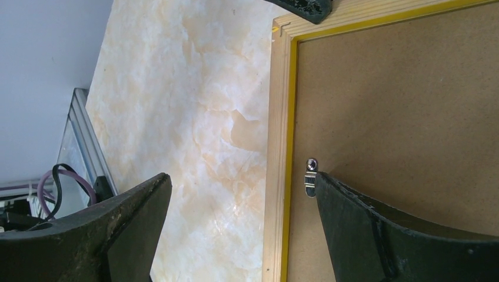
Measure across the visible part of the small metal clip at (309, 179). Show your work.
Actual span ≈ 2.4 cm
Endpoints: (308, 196), (312, 158)
Apparent span = √((312 - 308)² + (196 - 158)²) = 38 px
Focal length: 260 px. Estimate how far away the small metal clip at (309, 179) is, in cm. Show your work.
Distance = focal length · actual span / apparent span = 260 · 2.4 / 38 = 16.4 cm
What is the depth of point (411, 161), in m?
0.12
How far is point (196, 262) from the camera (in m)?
0.26
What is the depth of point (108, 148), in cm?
40.0
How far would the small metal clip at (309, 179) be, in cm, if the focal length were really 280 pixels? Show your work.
Distance = focal length · actual span / apparent span = 280 · 2.4 / 38 = 17.7 cm
